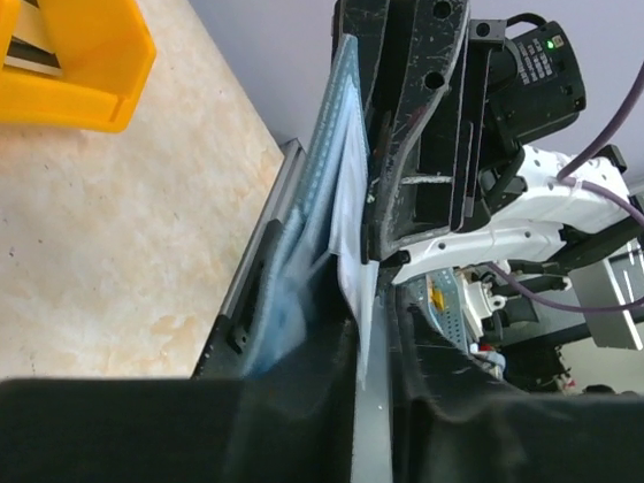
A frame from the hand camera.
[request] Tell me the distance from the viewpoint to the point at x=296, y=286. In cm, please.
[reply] Around 9.9 cm.
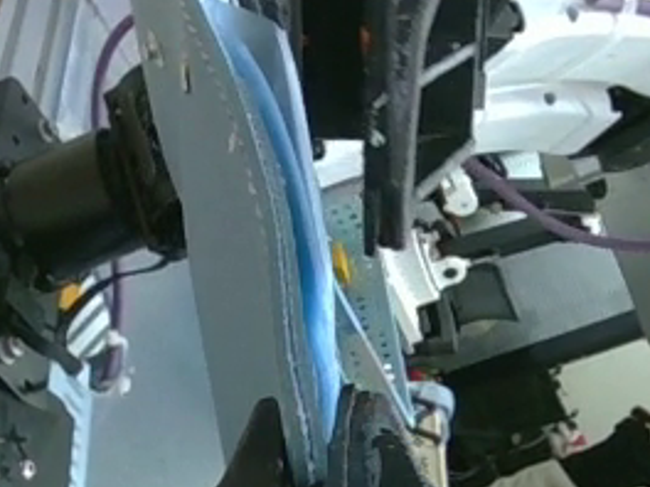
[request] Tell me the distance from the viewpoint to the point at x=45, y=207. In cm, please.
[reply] Around 50.0 cm.
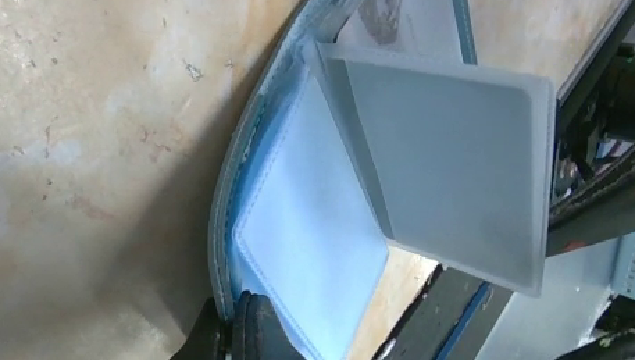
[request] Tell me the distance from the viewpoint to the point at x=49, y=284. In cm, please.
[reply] Around 11.7 cm.
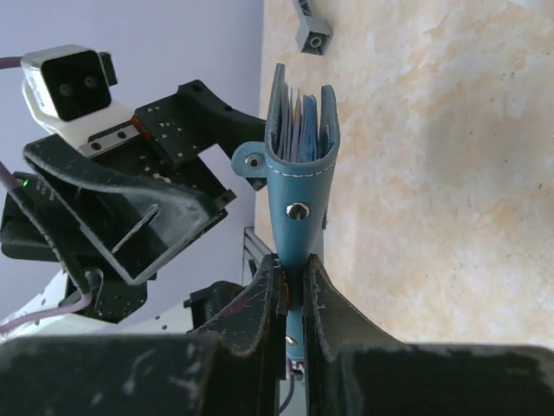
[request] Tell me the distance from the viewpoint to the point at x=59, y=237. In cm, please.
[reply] Around 29.0 cm.
